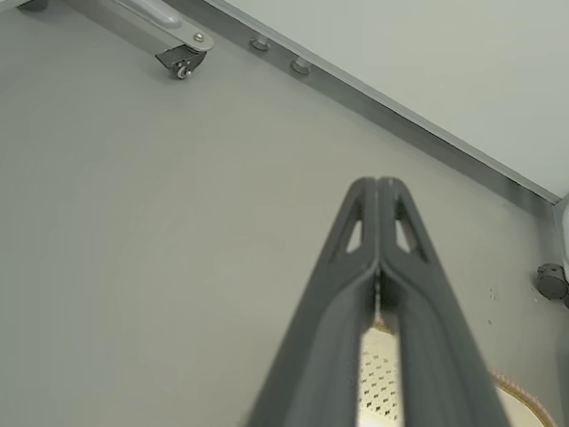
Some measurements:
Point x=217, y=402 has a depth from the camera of 0.527m.
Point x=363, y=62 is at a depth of 0.797m.
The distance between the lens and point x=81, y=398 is 0.491m.
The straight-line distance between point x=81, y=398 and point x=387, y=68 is 0.639m.
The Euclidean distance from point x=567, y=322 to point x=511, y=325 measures 0.140m.
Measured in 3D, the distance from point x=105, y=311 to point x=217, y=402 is 0.152m.
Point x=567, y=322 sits 0.776m from the camera.
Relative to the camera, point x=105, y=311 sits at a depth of 0.542m.
